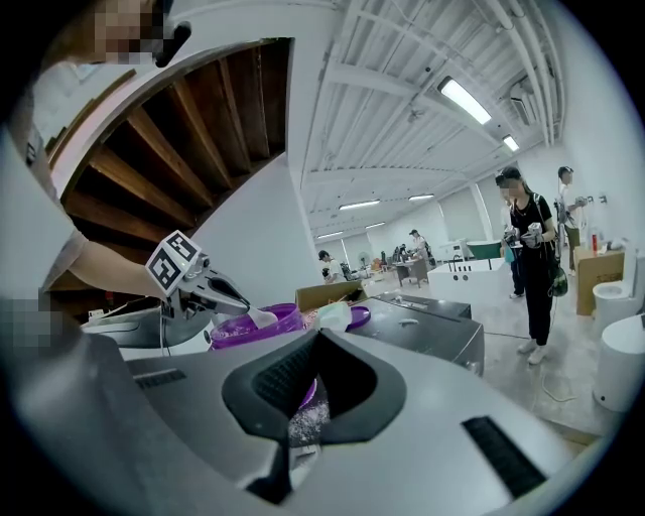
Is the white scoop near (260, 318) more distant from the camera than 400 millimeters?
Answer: no
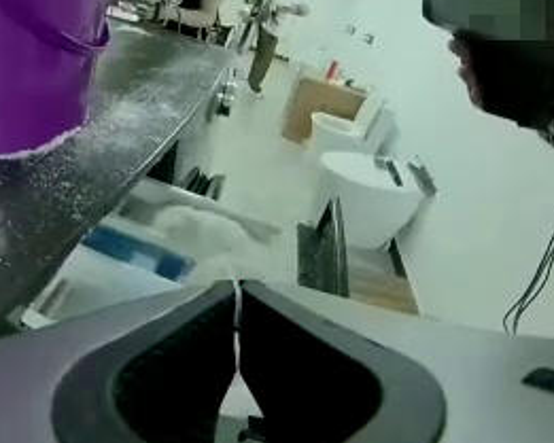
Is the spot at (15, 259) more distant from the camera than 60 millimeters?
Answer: yes
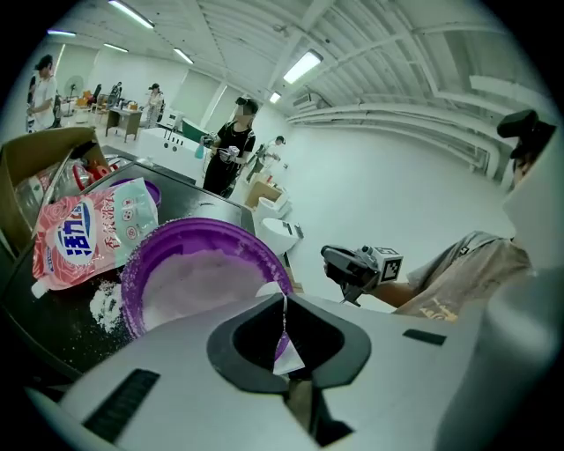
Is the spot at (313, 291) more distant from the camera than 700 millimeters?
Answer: yes
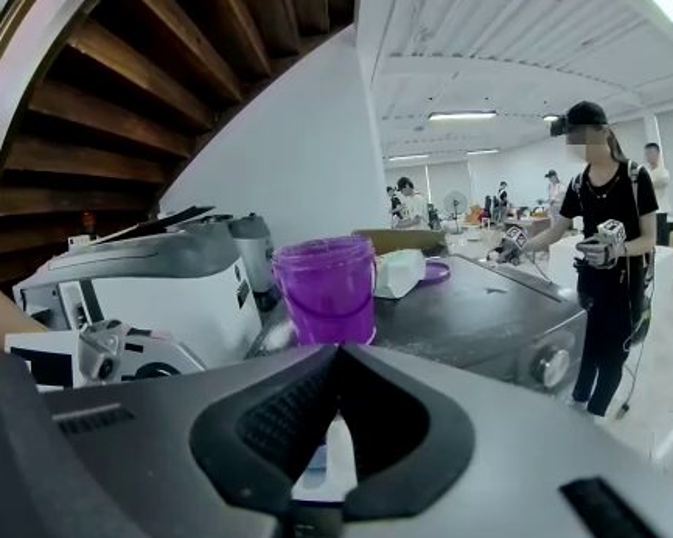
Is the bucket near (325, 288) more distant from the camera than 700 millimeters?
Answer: no
